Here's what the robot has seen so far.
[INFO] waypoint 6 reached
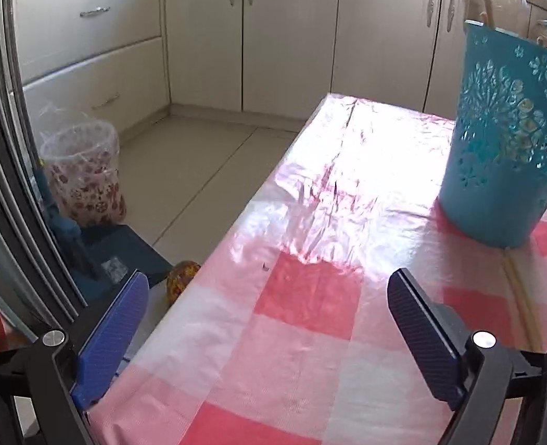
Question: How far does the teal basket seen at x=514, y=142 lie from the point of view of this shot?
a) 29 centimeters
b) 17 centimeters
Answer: b

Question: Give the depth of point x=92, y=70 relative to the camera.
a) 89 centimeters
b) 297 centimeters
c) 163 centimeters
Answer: a

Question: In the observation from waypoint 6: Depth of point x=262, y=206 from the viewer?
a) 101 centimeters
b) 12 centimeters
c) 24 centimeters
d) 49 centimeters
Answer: c

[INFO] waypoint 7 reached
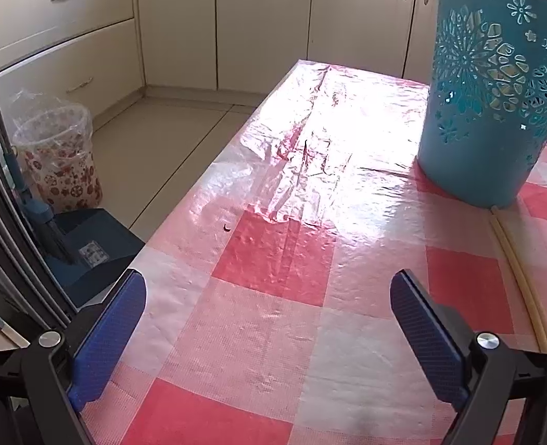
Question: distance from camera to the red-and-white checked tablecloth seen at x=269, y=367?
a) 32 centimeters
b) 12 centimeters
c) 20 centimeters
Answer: b

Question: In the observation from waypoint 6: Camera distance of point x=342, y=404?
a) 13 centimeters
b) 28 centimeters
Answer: a

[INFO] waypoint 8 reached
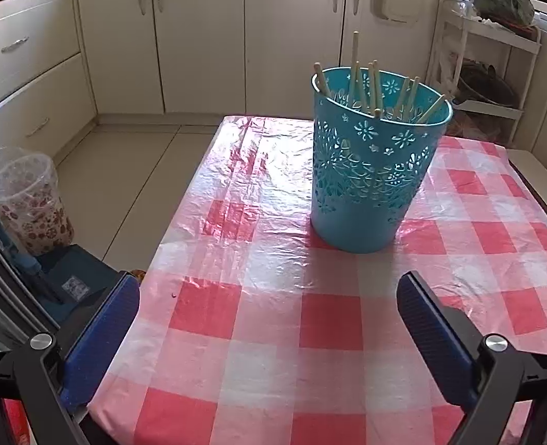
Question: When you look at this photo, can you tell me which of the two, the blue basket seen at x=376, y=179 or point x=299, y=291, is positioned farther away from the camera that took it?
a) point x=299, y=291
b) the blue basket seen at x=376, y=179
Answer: a

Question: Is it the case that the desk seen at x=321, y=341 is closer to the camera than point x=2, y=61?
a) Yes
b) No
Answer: a

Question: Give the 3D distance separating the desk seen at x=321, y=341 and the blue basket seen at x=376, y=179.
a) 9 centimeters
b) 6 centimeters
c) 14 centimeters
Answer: c

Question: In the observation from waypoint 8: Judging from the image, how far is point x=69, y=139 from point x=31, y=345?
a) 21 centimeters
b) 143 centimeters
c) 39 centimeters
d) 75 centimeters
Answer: b

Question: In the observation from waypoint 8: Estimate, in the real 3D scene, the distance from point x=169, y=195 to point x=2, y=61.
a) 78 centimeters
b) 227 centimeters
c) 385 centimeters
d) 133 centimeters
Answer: a

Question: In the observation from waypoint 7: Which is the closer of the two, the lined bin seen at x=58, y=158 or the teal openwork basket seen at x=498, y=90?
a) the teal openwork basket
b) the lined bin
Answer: a

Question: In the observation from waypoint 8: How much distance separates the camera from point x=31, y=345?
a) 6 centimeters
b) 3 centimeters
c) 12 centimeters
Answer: a

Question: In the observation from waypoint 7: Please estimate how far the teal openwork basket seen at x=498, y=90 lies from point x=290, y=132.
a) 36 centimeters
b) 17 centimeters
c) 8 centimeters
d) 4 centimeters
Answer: b

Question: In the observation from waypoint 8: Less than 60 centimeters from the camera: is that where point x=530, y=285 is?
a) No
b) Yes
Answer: b

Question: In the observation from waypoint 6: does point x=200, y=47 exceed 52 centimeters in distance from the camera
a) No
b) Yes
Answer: b

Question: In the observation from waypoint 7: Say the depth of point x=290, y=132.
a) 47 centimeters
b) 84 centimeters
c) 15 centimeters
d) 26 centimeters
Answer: d

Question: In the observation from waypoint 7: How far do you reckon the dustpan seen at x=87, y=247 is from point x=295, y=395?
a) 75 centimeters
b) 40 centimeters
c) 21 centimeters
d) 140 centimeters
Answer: a

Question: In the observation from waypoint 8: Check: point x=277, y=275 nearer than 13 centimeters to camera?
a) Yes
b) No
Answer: b

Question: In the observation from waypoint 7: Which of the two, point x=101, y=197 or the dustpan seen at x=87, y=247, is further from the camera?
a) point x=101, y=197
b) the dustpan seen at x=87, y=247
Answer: a

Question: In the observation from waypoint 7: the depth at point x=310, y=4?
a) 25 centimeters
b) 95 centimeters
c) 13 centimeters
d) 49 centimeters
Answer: b

